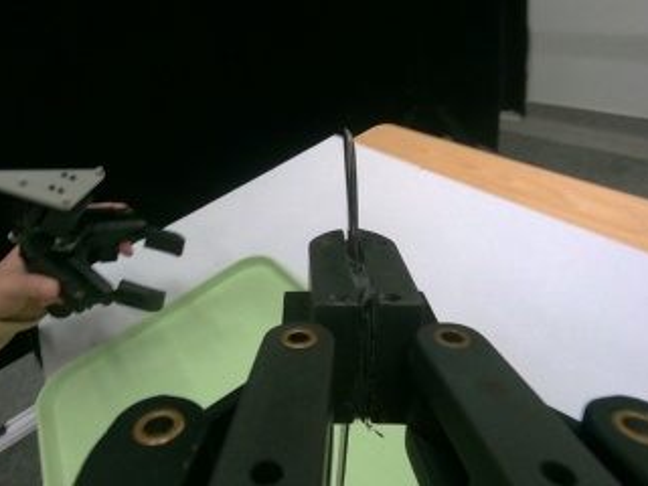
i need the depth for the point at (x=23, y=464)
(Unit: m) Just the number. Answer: 1.251
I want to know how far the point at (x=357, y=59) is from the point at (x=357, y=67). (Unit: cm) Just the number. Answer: 2.3
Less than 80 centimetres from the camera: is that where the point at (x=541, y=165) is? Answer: No.
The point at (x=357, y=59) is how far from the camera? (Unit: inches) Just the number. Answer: 52.5
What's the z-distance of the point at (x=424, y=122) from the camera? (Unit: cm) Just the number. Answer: 161.7
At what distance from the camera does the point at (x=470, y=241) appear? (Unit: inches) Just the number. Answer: 17.8
